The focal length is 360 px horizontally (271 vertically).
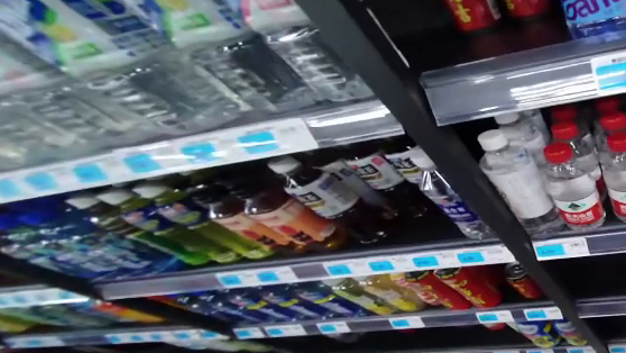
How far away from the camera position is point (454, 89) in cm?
32.6

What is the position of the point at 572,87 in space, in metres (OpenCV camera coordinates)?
(0.178, -0.106, 0.257)

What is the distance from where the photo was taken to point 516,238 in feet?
1.45

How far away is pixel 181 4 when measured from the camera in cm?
39.6

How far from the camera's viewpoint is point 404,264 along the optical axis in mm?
605

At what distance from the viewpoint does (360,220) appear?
2.113ft

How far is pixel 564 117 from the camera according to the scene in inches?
16.72

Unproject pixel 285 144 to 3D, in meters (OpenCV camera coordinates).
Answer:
(-0.026, -0.042, 0.462)

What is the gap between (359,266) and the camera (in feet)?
2.17

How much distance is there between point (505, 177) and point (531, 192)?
40mm

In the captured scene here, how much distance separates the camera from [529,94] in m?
0.28

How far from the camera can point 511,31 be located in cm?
44.8

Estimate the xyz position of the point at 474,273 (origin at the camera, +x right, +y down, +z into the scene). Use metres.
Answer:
(0.251, 0.247, 0.685)
